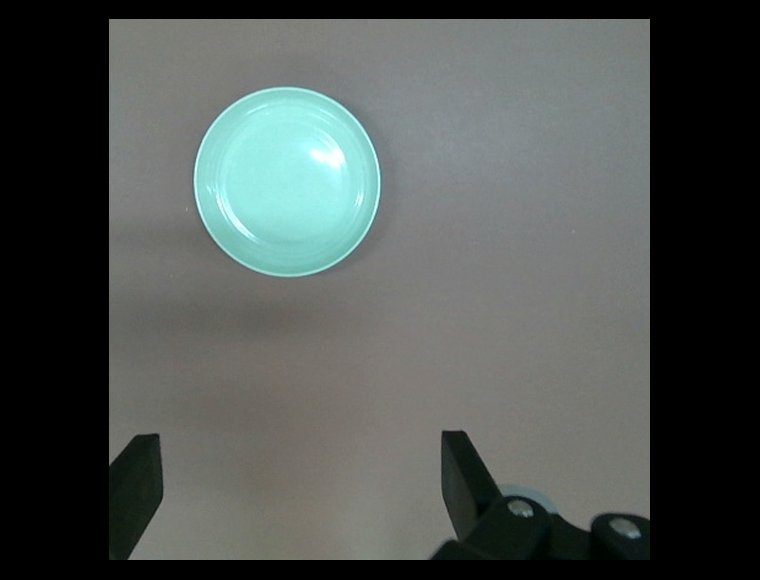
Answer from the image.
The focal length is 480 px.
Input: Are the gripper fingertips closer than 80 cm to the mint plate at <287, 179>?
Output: yes
